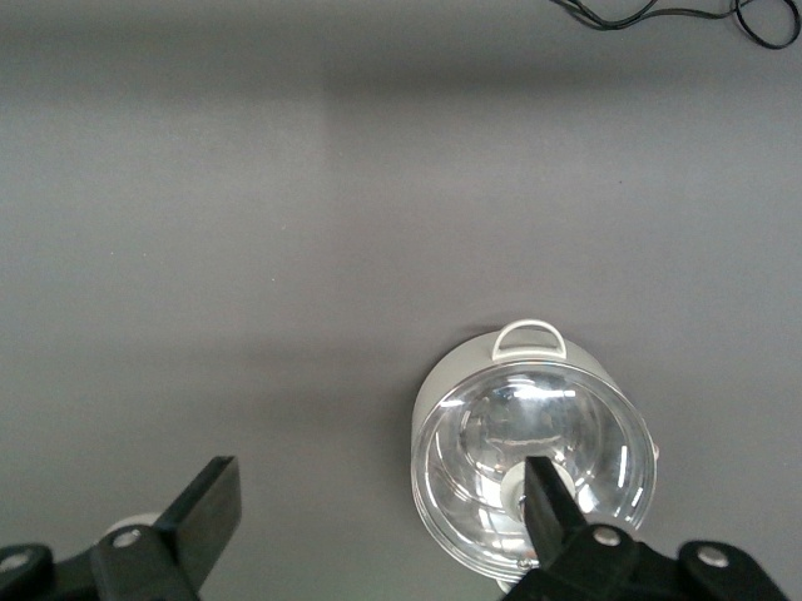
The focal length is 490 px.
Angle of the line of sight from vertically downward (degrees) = 10
